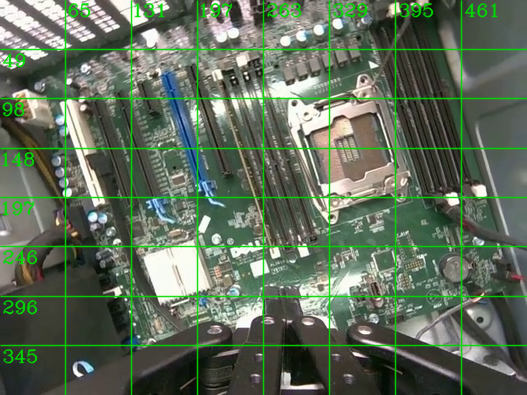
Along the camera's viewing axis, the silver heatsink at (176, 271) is 10.1 inches out.
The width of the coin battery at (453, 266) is 1.0 inches.
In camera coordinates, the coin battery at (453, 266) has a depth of 9.8 inches.
